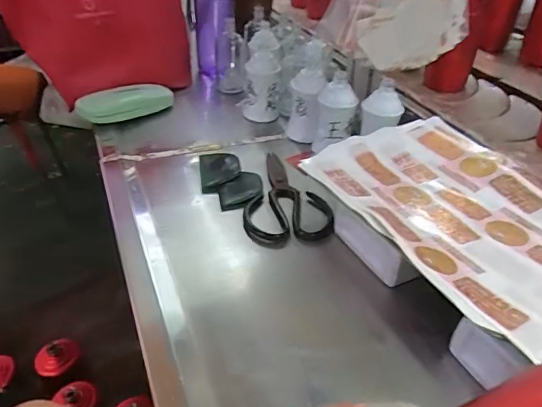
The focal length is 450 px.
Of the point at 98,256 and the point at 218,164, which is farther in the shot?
the point at 98,256

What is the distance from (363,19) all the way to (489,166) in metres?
0.230

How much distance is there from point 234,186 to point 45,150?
1.363m

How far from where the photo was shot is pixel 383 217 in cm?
45.2

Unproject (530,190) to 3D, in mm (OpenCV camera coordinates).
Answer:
(285, -15, 485)

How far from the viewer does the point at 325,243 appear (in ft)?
1.666

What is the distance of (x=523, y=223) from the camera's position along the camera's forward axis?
0.459 meters

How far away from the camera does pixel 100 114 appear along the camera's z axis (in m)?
0.685

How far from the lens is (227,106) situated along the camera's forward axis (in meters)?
0.809

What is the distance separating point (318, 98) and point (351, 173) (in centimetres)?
16.4

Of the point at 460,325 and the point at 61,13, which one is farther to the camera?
the point at 61,13

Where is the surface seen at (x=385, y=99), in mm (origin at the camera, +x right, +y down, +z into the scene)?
(155, -141, 609)

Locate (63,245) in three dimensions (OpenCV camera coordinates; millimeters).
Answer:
(-716, 147, 1580)

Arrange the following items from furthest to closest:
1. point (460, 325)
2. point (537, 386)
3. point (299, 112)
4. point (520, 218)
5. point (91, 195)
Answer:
point (91, 195) > point (299, 112) > point (520, 218) > point (460, 325) > point (537, 386)

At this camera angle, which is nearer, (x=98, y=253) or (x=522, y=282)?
(x=522, y=282)

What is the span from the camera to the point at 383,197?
1.614 feet

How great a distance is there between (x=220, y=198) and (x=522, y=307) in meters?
0.355

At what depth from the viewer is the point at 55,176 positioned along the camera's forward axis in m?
1.750

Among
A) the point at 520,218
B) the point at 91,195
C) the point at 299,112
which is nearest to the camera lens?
the point at 520,218

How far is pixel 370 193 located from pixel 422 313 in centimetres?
14.0

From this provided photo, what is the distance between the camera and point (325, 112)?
62.9 cm

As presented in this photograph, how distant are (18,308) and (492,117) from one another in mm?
1111
